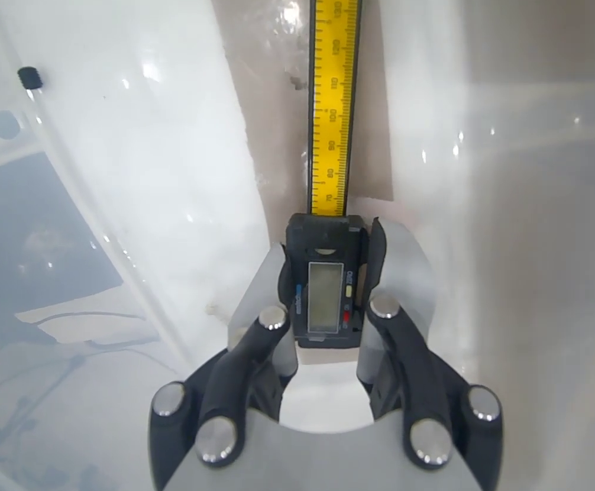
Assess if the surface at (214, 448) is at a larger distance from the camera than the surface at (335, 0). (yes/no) no
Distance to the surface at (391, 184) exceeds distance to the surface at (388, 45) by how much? Measured from the camera, the surface at (391, 184) sits behind the surface at (388, 45) by 2 cm.
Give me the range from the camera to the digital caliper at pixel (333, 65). The digital caliper at pixel (333, 65) appears at a camera distance of 9 cm.
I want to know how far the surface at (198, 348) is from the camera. Measured from the camera, the surface at (198, 348) is 18 cm away.
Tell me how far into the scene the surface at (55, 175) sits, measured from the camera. Seen from the camera, the surface at (55, 175) lies at a depth of 14 cm.
